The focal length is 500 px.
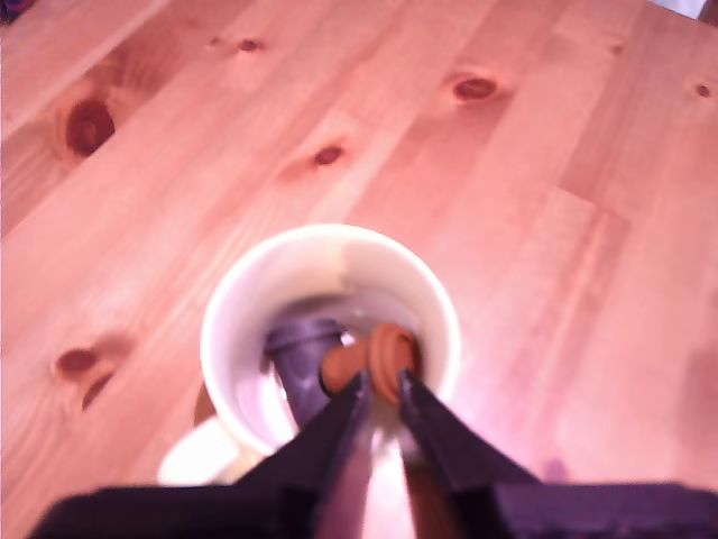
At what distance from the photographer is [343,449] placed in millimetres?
87

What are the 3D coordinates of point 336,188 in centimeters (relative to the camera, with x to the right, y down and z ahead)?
(-1.5, -4.8, 28.3)

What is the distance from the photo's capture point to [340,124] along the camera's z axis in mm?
305

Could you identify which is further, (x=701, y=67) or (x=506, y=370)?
(x=701, y=67)

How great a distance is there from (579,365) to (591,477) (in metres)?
0.05

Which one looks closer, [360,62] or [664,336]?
[664,336]

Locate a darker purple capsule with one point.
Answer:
(303, 341)

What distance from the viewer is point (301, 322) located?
20.5 centimetres

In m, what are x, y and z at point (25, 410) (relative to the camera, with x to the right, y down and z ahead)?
(-0.146, 0.059, 0.220)

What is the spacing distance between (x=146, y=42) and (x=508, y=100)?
9.19 inches

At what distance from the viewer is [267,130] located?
0.979 ft

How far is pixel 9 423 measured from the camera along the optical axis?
0.712ft

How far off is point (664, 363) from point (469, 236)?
4.47 inches

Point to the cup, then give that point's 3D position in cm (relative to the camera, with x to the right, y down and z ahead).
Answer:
[241,302], at (-4.2, 1.0, 17.6)

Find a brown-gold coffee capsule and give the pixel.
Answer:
(375, 361)

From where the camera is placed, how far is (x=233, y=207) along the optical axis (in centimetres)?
27.3

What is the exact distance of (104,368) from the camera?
0.23 meters

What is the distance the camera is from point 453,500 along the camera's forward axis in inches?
2.79

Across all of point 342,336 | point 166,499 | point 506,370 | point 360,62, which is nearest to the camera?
point 166,499

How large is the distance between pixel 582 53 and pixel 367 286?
0.853ft
